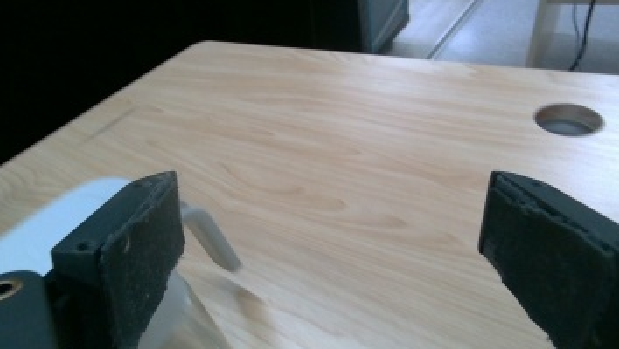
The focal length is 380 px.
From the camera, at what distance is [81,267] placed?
60 mm

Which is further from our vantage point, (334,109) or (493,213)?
(334,109)

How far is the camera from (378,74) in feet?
1.47

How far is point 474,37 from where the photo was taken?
6.190 ft

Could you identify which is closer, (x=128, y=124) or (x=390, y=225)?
(x=390, y=225)

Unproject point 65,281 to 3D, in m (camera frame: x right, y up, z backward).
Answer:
(-0.040, -0.018, -0.061)

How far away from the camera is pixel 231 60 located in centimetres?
56.1

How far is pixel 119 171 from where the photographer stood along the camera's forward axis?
39.4 cm

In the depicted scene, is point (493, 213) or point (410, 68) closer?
point (493, 213)

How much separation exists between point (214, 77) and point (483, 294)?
0.43 metres

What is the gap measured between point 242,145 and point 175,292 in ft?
0.75

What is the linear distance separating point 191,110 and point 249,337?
0.31 metres

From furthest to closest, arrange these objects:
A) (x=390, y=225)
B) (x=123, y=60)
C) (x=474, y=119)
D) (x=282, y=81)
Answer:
(x=123, y=60) > (x=282, y=81) > (x=474, y=119) > (x=390, y=225)

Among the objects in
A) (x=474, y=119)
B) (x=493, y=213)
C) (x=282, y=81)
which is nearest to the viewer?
(x=493, y=213)

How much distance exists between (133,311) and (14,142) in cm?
89.6

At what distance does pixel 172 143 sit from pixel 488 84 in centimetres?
34.2

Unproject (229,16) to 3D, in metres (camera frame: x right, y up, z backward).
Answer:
(-0.253, 0.503, -1.191)

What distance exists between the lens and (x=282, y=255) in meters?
0.28

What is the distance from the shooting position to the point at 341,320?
23.2cm

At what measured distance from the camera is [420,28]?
208.2 cm

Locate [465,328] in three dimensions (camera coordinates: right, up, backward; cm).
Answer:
(8.7, -8.7, -21.5)

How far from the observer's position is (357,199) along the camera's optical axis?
0.30 m

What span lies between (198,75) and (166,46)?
1.886ft
